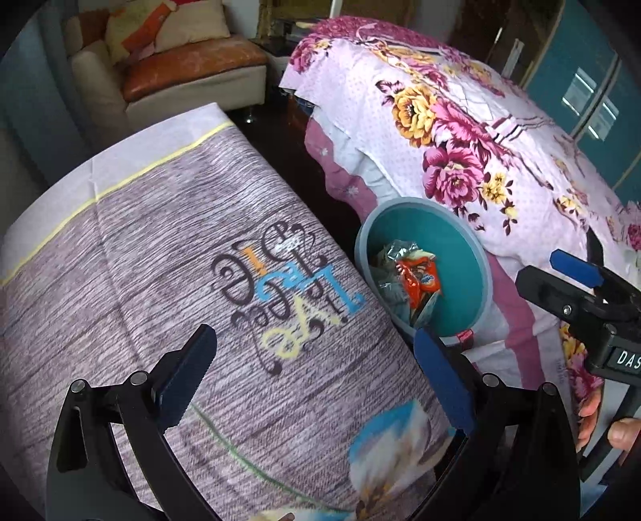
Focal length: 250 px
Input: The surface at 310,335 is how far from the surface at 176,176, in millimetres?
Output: 244 mm.
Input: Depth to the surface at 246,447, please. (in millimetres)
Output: 147 mm.
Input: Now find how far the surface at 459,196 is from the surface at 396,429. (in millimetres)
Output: 356 mm.
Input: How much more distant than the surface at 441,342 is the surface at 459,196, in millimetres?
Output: 262 mm.
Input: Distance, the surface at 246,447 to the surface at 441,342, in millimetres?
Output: 165 mm.
